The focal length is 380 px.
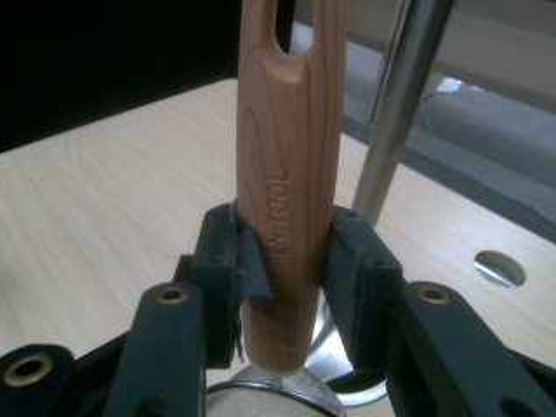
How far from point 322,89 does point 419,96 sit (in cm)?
14.1

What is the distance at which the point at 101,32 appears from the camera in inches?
39.22

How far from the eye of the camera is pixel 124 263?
37.8 cm

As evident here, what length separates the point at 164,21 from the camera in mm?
1145

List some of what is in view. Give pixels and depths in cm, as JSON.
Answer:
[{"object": "wooden handle", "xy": [289, 193], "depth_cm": 8.8}]

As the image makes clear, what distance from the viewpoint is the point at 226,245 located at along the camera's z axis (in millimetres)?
82

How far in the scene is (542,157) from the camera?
198.5 cm

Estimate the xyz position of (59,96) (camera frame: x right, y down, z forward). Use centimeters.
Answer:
(-59.6, -30.7, 97.7)

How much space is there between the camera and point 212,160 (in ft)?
1.724

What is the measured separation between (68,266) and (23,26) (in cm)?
77.6

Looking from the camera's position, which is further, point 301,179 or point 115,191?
point 115,191

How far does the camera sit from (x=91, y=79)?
40.59 inches

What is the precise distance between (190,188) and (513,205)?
1.644m

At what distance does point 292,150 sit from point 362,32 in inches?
80.28

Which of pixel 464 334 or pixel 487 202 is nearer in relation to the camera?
pixel 464 334

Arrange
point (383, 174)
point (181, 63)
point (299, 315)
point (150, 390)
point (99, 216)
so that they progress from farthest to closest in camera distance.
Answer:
point (181, 63) → point (99, 216) → point (383, 174) → point (299, 315) → point (150, 390)

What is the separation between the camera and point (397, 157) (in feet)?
0.738

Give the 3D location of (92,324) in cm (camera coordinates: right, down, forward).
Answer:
(-16.7, 10.5, 32.6)
